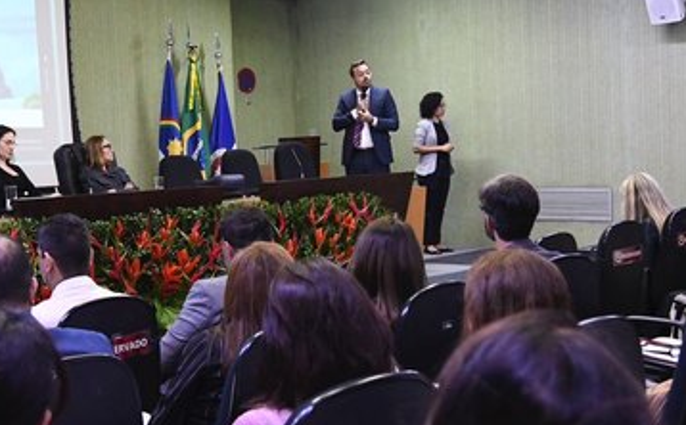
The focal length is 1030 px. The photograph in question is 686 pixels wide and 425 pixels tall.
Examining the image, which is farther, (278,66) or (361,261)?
(278,66)

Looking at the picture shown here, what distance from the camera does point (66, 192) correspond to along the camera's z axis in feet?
23.1

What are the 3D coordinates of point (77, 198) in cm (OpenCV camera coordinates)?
(-138, -7, 525)

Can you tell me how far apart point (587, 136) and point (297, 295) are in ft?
25.7

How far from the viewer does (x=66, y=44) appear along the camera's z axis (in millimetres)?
8925

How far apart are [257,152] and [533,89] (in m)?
3.08

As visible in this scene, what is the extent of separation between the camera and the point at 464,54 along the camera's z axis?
10.0m

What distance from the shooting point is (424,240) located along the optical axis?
9009 millimetres

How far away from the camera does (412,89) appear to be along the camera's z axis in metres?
10.5

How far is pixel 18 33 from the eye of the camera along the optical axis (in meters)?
8.52

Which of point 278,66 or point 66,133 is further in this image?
point 278,66

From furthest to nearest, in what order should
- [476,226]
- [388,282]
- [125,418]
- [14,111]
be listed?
[476,226] → [14,111] → [388,282] → [125,418]

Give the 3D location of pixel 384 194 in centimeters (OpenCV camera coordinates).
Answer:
(27, -13, 716)

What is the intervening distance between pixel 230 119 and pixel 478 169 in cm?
244

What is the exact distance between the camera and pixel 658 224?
5.09 metres

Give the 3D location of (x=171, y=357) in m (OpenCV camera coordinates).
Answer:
(-0.52, 0.43, 3.06)

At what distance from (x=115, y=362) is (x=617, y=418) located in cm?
156

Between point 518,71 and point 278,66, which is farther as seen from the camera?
point 278,66

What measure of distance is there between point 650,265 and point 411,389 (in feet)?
11.8

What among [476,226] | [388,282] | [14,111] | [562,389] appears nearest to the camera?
[562,389]

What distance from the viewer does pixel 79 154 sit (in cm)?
701

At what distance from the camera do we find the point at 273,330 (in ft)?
5.92

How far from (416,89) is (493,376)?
972 cm
